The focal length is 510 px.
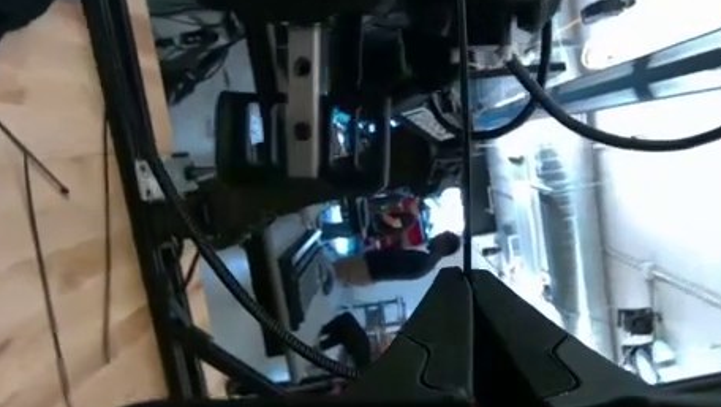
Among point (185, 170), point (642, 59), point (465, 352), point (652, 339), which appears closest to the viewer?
point (465, 352)

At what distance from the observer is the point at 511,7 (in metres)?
0.176

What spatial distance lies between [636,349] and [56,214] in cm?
330.6

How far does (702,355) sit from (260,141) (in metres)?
3.104

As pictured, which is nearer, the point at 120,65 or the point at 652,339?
the point at 120,65

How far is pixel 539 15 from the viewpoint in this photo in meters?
0.178

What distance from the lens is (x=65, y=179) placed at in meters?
0.577

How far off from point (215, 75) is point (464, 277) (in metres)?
3.387

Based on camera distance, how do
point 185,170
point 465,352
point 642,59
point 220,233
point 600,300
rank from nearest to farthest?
1. point 465,352
2. point 220,233
3. point 185,170
4. point 642,59
5. point 600,300

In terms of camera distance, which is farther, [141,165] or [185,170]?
[185,170]

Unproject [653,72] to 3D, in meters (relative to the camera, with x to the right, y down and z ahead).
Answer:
(1.165, -0.524, 1.908)

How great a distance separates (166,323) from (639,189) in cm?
320.3

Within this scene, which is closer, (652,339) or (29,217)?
(29,217)

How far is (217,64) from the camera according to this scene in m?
3.184

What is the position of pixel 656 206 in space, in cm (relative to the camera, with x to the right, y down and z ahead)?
(182.2, 1.9, 295.0)

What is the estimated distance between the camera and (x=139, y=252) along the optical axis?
698 millimetres

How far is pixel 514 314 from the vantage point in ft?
0.256

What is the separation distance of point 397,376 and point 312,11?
0.410 ft

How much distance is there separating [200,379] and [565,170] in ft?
11.210

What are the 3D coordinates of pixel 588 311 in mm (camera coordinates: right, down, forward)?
(1695, 799, 3619)

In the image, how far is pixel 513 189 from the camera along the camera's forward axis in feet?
14.090

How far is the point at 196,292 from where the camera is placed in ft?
2.835

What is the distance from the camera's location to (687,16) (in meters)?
2.565
